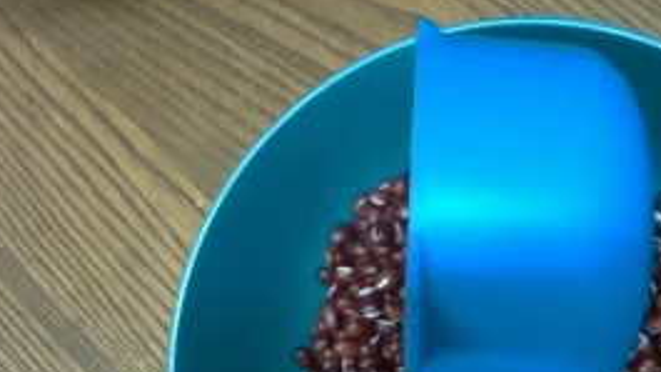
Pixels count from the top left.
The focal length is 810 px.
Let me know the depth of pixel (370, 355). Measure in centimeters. 23.2
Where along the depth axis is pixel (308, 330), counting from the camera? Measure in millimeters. 246
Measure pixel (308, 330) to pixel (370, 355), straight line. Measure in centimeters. 2.4
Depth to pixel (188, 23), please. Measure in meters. 0.346
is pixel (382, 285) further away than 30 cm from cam No
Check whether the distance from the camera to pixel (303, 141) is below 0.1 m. No
